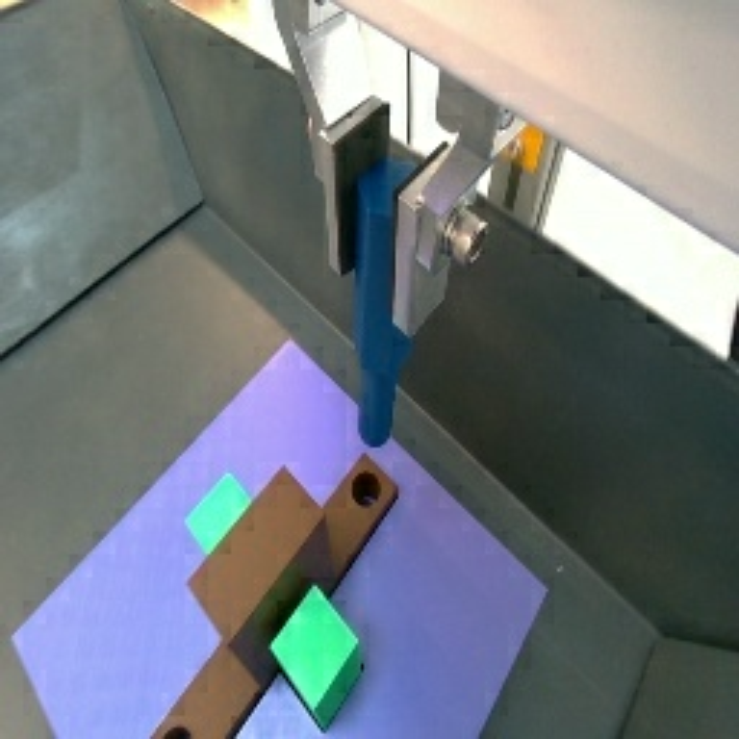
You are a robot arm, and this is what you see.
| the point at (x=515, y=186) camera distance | 33.9 centimeters. |
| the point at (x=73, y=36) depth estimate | 46.7 centimeters. |
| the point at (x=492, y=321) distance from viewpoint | 32.3 centimeters. |
